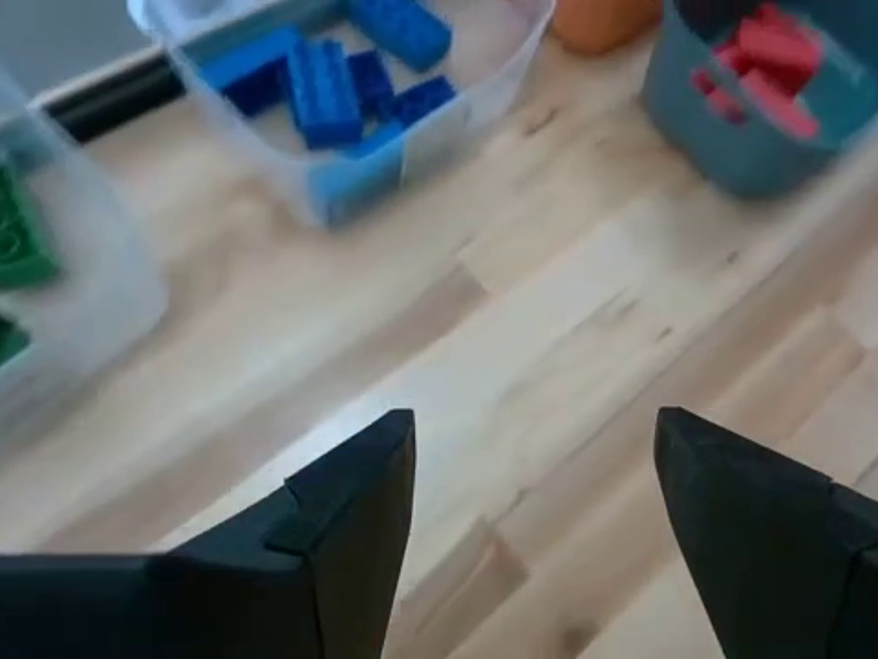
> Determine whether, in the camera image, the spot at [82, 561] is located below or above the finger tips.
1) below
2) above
1)
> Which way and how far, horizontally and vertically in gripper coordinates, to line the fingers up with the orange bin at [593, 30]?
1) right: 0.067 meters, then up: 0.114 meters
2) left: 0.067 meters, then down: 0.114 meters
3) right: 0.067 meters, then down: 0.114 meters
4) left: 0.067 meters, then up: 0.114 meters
1)
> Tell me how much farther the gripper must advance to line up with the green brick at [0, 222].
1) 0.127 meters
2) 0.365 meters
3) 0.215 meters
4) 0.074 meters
3)
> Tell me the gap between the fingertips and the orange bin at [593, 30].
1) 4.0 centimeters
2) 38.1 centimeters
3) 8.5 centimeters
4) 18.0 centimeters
2)
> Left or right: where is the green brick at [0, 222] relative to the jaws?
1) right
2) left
2)
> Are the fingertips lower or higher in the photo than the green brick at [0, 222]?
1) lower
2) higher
1)
